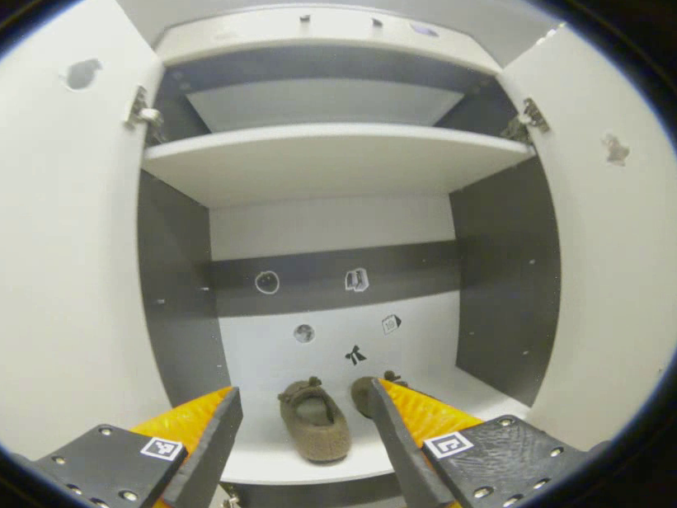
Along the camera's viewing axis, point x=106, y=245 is 14.4 cm out.
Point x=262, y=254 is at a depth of 46.6 cm.
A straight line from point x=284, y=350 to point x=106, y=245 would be 39.8 cm long.
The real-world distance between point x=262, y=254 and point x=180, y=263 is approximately 17.3 cm.
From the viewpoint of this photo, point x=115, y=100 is 12.9 cm away.
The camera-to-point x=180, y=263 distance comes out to 31.1 cm.
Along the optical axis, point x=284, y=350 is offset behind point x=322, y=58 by 19.0 cm.
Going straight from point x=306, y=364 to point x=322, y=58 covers 59.6 cm.
